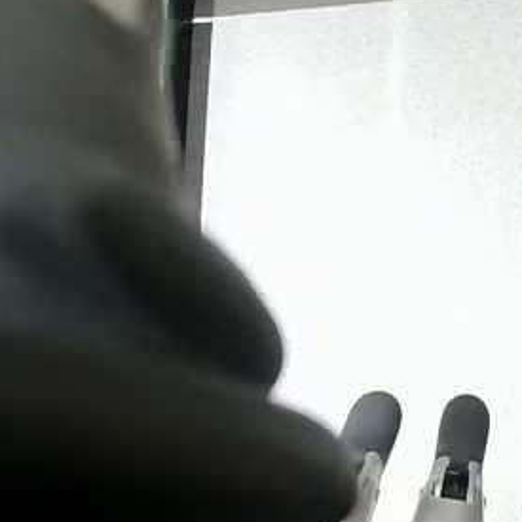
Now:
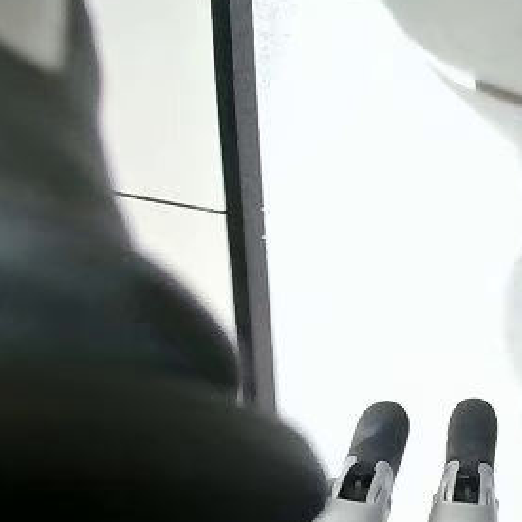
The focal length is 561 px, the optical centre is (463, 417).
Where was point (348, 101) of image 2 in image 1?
[287, 268]
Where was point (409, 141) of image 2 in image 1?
[336, 301]
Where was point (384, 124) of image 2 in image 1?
[316, 287]
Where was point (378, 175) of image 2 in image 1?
[311, 328]
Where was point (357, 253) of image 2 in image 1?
[292, 393]
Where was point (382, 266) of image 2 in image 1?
[313, 405]
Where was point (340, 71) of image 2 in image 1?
[281, 244]
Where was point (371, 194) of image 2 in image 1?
[304, 343]
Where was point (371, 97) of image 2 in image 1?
[306, 265]
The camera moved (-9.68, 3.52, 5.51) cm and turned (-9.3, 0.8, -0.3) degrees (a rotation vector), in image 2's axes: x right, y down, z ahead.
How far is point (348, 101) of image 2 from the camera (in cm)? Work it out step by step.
Match in image 1: (287, 268)
Lens distortion: small
With the camera's turn undone = (287, 268) rotated by (9.3, -0.8, 0.3) degrees = (269, 163)
Parallax in x = 269 - 348 = -79 px
Pixels from centre = 269 - 463 = -194 px
Depth = (focal length * move right - pixels from centre * move ahead) / parallax = (561 * (-9.68) - (-194) * 5.51) / (-79) = (-5430.48 - (-1068.94)) / (-79) = -4361.54 / (-79) = 55.2 cm
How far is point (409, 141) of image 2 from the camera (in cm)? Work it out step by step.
Match in image 1: (336, 301)
Lens distortion: small
With the camera's turn undone = (336, 301) rotated by (9.3, -0.8, 0.3) degrees = (322, 201)
Parallax in x = 322 - 409 = -87 px
Pixels from centre = 322 - 463 = -141 px
Depth = (focal length * move right - pixels from centre * move ahead) / parallax = (561 * (-9.68) - (-141) * 5.51) / (-87) = (-5430.48 - (-776.91)) / (-87) = -4653.57 / (-87) = 53.5 cm
